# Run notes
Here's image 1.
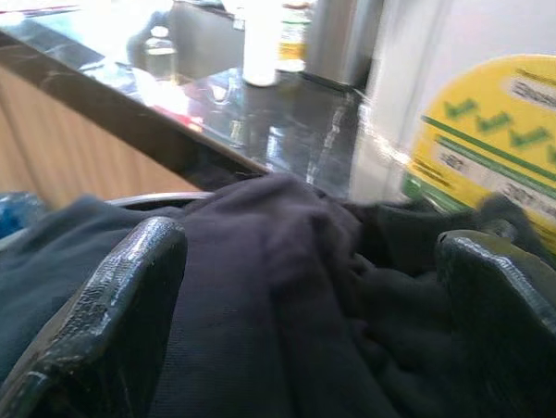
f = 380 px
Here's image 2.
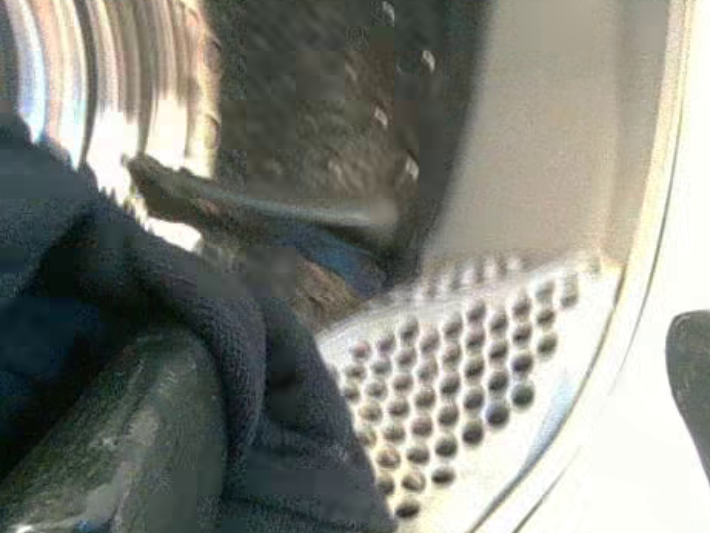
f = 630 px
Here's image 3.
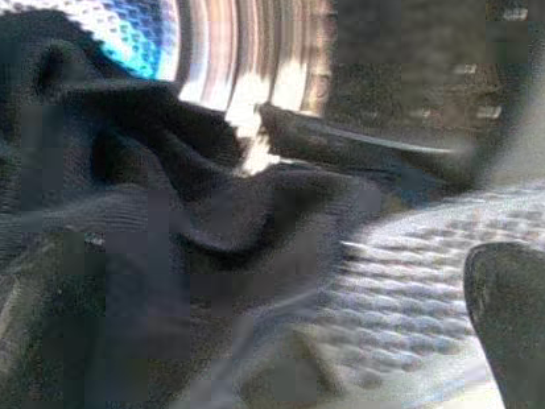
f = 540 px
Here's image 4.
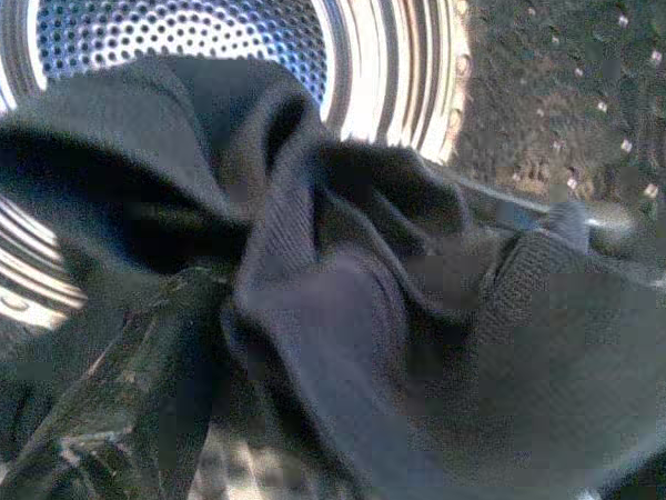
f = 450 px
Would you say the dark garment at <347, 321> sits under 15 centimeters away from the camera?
yes
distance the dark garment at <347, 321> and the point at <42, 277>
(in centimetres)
46.6 centimeters
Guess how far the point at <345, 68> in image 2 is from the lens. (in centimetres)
43.0 centimeters
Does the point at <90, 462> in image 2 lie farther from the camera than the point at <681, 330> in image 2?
no
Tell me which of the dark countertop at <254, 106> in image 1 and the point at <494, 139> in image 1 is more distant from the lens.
the dark countertop at <254, 106> in image 1
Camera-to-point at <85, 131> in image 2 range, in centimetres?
59.0 centimeters
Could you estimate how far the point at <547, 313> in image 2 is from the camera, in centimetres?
16.2 centimeters
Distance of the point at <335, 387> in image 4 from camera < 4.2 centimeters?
no
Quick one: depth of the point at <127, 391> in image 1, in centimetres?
6.7 centimeters
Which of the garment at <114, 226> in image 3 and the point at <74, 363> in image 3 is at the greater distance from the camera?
the garment at <114, 226> in image 3
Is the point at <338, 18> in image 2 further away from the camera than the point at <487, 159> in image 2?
yes
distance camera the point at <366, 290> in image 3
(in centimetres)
14.4 centimeters
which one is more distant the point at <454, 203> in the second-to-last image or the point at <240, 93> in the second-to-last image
the point at <240, 93> in the second-to-last image
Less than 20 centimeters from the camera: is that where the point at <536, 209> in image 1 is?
yes
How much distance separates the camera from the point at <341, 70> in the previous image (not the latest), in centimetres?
55.3 centimeters
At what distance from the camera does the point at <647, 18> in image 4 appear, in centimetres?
30.9 centimeters
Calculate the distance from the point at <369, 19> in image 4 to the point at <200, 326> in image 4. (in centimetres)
56.6 centimeters
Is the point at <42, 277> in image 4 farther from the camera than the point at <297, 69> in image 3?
no
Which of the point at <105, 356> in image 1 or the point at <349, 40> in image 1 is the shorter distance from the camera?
the point at <105, 356> in image 1
